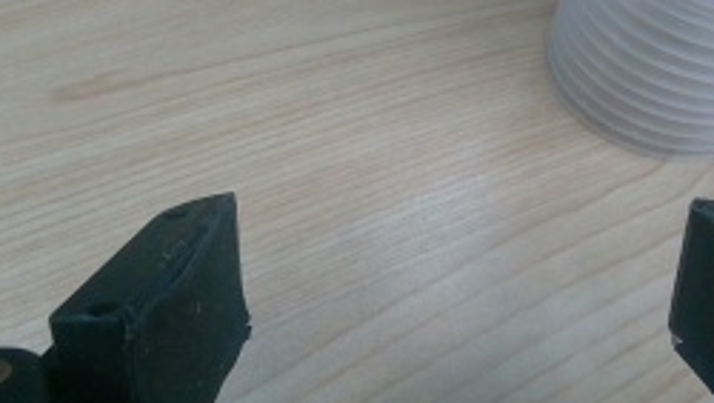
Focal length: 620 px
Weighing pixel <84, 361> against pixel <232, 264> for camera distance, the nearer is pixel <84, 361>.
The distance from the camera to pixel <709, 118> is 0.161 m.
Seen from the camera, pixel <624, 210> lies at a depth of 0.162 m.
Measured from the camera, pixel <681, 115> is 0.162 m away.
The straight-line distance between pixel <624, 210> and pixel <632, 207> is 0.003 m.
Pixel <632, 207> lies at roughly 0.163 m from the camera.
